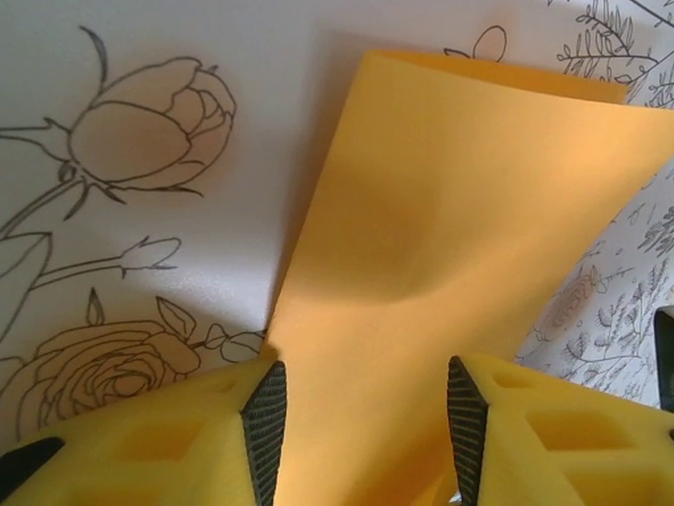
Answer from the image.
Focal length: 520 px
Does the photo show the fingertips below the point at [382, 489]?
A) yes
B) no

B) no

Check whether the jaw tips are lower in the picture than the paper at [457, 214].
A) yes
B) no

A) yes

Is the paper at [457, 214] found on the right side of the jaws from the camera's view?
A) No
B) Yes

B) Yes

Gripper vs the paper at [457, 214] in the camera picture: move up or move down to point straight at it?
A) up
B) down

A) up

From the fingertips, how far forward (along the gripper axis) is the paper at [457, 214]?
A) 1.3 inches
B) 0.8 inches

B) 0.8 inches

